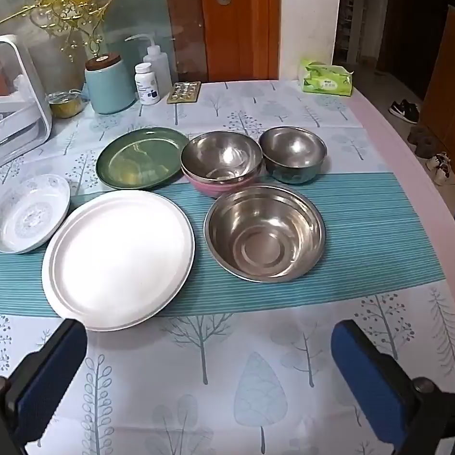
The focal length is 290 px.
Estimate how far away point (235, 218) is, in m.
0.396
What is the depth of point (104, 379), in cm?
30.1
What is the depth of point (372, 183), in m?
0.453
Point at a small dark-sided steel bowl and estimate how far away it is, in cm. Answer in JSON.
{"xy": [293, 154], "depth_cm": 45.6}
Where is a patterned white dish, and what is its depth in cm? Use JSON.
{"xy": [30, 213], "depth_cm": 46.1}
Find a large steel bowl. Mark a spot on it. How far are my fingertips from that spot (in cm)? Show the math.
Where the fingertips would meet: pixel (211, 316), depth ≈ 12.9 cm
Large steel bowl: pixel (266, 232), depth ≈ 40.2 cm
Ahead = object depth - fingertip depth = 40.2 - 12.9 = 27.3 cm
Right of the fingertips ≈ 7.8 cm
Down from the fingertips ≈ -4.1 cm
Straight-line distance = √(ahead² + right² + down²) = √(27.3² + 7.8² + (-4.1)²) = 28.7 cm
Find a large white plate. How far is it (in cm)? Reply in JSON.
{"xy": [119, 259], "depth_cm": 39.9}
